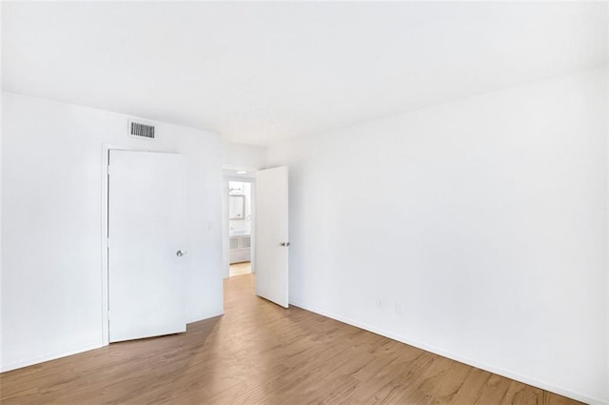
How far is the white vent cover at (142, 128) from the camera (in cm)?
331.0
